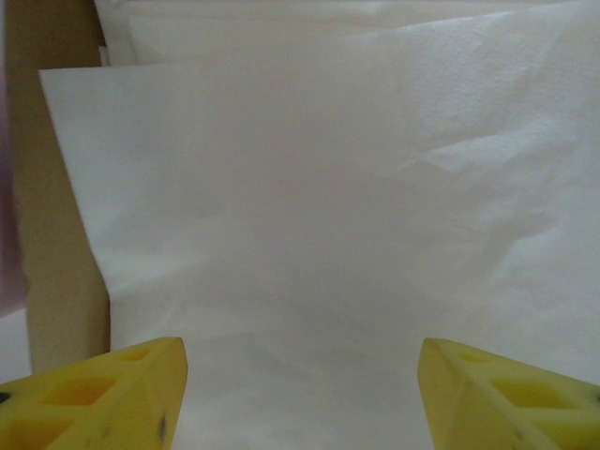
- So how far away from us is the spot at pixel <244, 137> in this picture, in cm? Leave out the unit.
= 11.8
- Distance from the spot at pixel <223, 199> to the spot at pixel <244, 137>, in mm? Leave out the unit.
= 21
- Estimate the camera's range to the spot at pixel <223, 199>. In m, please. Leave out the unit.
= 0.122
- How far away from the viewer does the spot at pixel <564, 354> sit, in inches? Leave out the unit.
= 4.7
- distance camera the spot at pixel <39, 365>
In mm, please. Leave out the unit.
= 107
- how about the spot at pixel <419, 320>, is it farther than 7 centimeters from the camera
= yes
